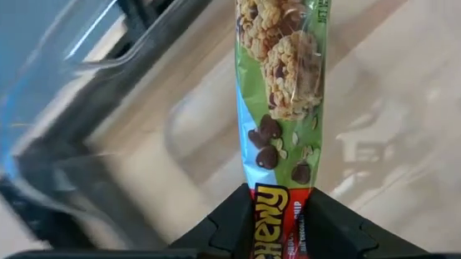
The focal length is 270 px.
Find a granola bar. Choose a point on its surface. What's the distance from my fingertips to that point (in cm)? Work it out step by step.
Where the fingertips would meet: at (281, 198), depth ~ 11.0 cm
Granola bar: at (280, 100), depth ~ 8.1 cm
Ahead = object depth - fingertip depth = 8.1 - 11.0 = -2.9 cm
Right of the fingertips ~ -0.3 cm
Down from the fingertips ~ -3.5 cm
Total distance = sqrt(ahead**2 + right**2 + down**2) = sqrt((-2.9)**2 + (-0.3)**2 + (-3.5)**2) = 4.6 cm
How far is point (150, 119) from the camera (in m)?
0.21
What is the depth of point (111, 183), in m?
0.22
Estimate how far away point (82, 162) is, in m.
0.21
